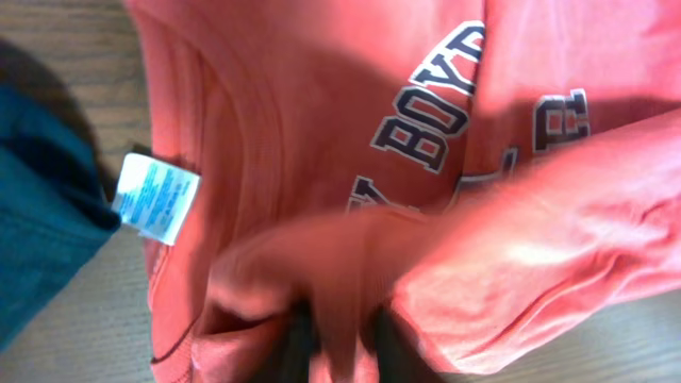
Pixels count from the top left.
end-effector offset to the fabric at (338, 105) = left 0.2 cm, up 3.3 cm and forward 11.3 cm
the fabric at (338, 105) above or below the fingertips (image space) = above
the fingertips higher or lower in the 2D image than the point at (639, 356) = higher
